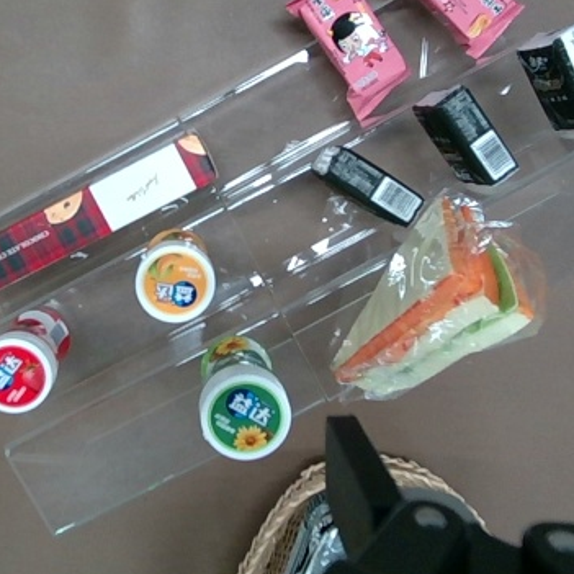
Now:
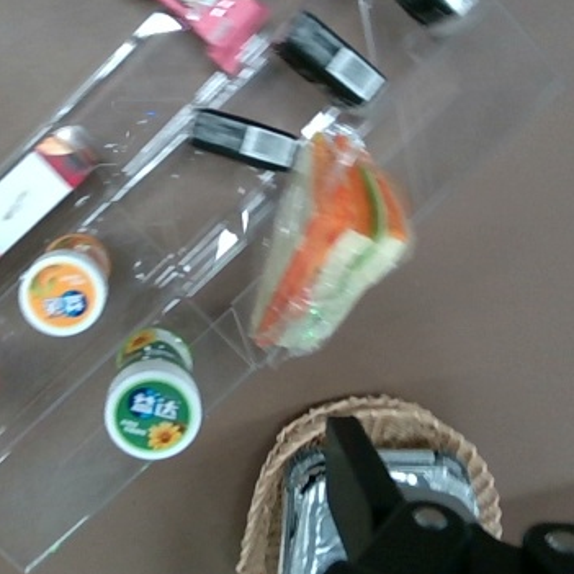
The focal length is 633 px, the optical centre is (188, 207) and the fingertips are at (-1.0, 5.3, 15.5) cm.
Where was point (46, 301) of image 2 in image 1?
[159, 285]
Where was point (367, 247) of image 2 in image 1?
[492, 316]
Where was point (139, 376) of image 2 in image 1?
[244, 378]
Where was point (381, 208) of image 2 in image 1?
[508, 284]
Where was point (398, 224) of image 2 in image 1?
[524, 302]
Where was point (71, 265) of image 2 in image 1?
[192, 258]
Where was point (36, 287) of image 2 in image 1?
[154, 269]
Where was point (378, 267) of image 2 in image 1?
[495, 337]
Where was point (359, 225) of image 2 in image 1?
[490, 294]
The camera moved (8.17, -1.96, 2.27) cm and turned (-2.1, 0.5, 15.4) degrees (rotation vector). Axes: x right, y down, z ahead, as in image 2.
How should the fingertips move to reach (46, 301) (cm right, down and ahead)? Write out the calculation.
Match in image 1: (159, 285)
Lens distortion: small
Corrected for the turn = (159, 285) rotated by (2.1, -0.5, -15.4) degrees = (172, 267)
Shift in x = 172 - 46 = 126 px
Pixels from centre = 172 - 188 = -16 px
Depth = (focal length × move right - pixels from centre × move ahead) / shift = (633 × 8.17 - (-16) × 2.27) / 126 = (5171.61 - (-36.32)) / 126 = 5207.93 / 126 = 41.3 cm
Right of the camera = (x - centre x) × depth / focal length = (46 - 188) × 41.3 / 633 = -9.3 cm
Down from the camera = (y - centre y) × depth / focal length = (301 - 207) × 41.3 / 633 = 6.1 cm
From the fingertips = (right, down, depth) - fingertips = (-9.3, 6.1, 41.3) - (-1.0, 5.3, 15.5) = (-8.3, 0.8, 25.8) cm
Between the fingers? no
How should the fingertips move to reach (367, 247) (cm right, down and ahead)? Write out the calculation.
Match in image 1: (492, 316)
Lens distortion: small
Corrected for the turn = (492, 316) rotated by (2.1, -0.5, -15.4) degrees = (499, 209)
Shift in x = 499 - 367 = 132 px
Pixels from centre = 499 - 188 = 311 px
Depth = (focal length × move right - pixels from centre × move ahead) / shift = (633 × 8.17 - 311 × 2.27) / 132 = (5171.61 - 705.97) / 132 = 4465.64 / 132 = 33.8 cm
Right of the camera = (x - centre x) × depth / focal length = (367 - 188) × 33.8 / 633 = 9.6 cm
Down from the camera = (y - centre y) × depth / focal length = (247 - 207) × 33.8 / 633 = 2.1 cm
From the fingertips = (right, down, depth) - fingertips = (9.6, 2.1, 33.8) - (-1.0, 5.3, 15.5) = (10.6, -3.2, 18.3) cm
Between the fingers? no
